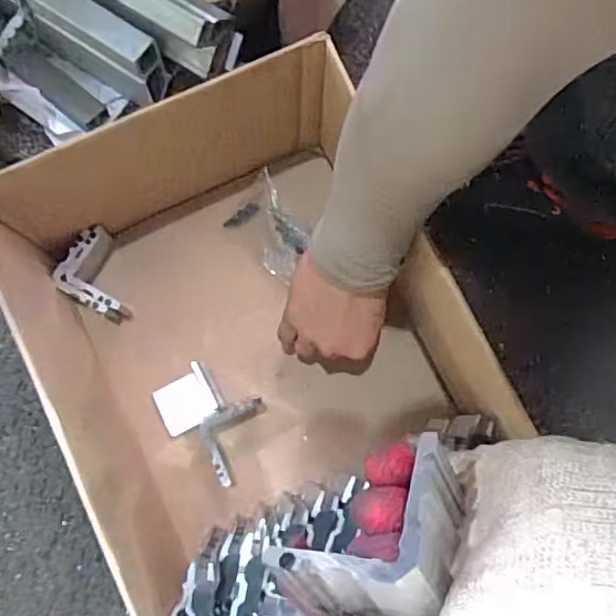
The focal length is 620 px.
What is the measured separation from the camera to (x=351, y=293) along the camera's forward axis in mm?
488

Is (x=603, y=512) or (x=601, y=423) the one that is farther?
(x=601, y=423)

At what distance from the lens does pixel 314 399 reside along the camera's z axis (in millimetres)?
600

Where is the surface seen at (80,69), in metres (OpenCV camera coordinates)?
(-0.241, -0.252, 0.656)

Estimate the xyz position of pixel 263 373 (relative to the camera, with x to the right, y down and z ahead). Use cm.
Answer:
(-4.3, 6.4, 59.8)

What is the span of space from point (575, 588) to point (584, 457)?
0.05 meters

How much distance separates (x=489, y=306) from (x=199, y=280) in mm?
301

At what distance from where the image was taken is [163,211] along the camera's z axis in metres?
0.62

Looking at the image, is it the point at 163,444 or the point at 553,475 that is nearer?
the point at 553,475

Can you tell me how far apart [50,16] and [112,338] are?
31.5cm

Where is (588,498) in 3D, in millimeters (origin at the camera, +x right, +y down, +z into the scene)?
(96, 65, 213)

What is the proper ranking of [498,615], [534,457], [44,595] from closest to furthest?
[498,615] → [534,457] → [44,595]

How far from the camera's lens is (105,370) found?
0.60m

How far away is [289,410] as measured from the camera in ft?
1.96

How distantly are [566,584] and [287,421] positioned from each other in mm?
411

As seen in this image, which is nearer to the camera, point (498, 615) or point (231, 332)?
point (498, 615)

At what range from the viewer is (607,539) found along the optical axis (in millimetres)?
202

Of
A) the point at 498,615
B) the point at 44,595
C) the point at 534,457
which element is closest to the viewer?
the point at 498,615

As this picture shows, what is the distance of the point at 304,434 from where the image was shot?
1.956ft

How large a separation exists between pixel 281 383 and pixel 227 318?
0.279 ft

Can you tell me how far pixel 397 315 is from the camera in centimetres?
60.6

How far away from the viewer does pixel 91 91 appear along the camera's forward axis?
65.1 cm

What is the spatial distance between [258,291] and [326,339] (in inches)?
4.99
